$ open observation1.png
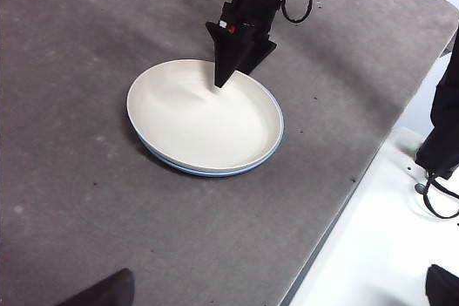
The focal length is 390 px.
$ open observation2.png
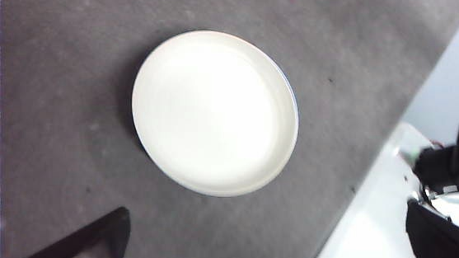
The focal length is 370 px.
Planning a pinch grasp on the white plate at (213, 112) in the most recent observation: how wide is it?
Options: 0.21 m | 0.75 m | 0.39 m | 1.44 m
0.21 m
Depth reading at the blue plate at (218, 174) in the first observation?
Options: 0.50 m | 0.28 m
0.50 m
